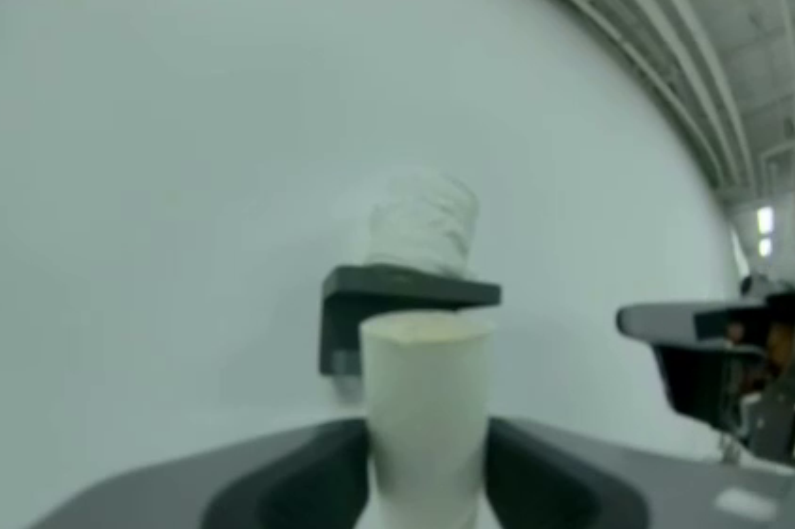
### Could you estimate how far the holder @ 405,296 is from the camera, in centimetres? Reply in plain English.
Measured from the camera, the holder @ 405,296 is 23.6 centimetres away.

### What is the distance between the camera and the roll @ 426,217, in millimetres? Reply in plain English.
The roll @ 426,217 appears at a camera distance of 252 millimetres.

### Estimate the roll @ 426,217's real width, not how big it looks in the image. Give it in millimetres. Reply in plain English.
To fit around the roll @ 426,217, the fingers should spread 101 millimetres.

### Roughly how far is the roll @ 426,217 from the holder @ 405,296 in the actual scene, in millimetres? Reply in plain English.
Measured point to point, the roll @ 426,217 and the holder @ 405,296 are 74 millimetres apart.

